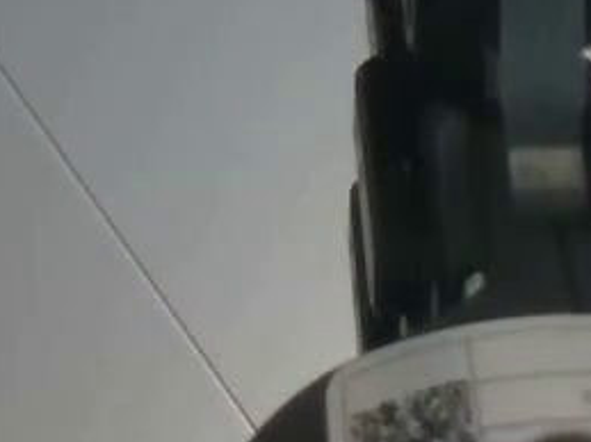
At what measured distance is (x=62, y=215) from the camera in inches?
45.62

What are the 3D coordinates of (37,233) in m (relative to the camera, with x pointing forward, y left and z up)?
(1.155, 0.215, -0.011)

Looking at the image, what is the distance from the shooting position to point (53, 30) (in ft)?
3.690

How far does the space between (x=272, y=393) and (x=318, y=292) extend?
0.323ft

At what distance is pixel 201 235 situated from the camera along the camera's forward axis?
3.958 ft

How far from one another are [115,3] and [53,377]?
1.057ft

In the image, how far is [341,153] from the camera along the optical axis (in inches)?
48.83

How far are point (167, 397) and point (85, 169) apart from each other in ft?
0.717

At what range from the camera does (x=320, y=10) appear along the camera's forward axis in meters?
1.203

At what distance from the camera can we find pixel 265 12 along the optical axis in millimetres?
1185

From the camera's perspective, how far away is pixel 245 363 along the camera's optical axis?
124.3 centimetres

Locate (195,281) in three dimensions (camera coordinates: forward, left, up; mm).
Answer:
(1211, 88, -53)

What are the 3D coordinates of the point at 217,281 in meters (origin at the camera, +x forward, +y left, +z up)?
(1.219, 0.068, -0.053)

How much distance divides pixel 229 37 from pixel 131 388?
316 mm

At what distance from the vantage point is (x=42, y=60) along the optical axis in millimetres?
1127

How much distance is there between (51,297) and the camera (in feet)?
3.839
